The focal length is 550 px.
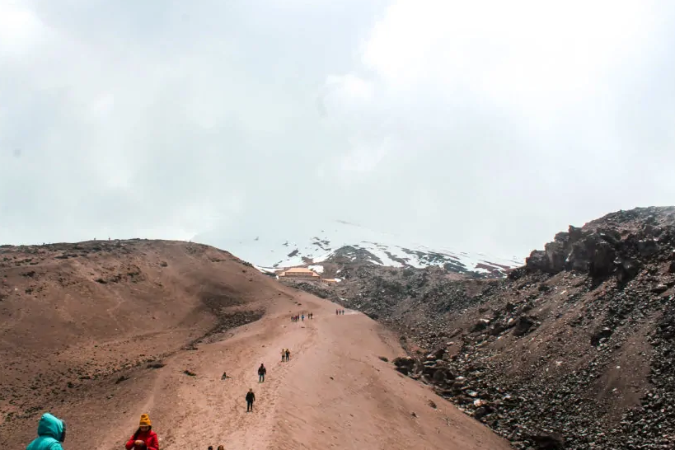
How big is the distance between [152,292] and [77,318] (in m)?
13.6

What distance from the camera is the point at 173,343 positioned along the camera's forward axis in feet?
171

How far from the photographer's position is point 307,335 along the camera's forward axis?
159 feet

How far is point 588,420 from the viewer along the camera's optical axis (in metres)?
30.1

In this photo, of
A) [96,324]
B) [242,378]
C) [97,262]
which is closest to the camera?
[242,378]

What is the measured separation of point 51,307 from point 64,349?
8.32 meters

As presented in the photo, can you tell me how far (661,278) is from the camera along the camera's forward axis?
129 ft

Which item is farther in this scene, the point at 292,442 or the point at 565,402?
the point at 565,402

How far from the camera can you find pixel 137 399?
28.6 meters

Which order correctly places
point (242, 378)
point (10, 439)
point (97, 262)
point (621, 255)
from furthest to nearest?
point (97, 262), point (621, 255), point (242, 378), point (10, 439)

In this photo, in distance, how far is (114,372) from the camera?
37.2 metres

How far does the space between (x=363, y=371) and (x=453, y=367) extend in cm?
969

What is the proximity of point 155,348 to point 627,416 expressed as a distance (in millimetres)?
37553

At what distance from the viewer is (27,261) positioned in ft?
201

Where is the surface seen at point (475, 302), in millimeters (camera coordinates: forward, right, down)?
(61854, 15205, 8690)

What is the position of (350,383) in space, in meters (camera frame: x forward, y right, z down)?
(34.12, 0.80, 9.87)

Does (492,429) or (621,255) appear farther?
(621,255)

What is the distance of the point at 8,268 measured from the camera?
5704 cm

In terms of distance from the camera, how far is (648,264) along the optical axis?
42.0 meters

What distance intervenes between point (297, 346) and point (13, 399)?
1950cm

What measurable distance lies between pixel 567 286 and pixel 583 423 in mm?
20894

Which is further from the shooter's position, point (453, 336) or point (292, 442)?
point (453, 336)

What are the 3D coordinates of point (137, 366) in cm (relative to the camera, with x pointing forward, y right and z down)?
(3951, -1466, 1036)
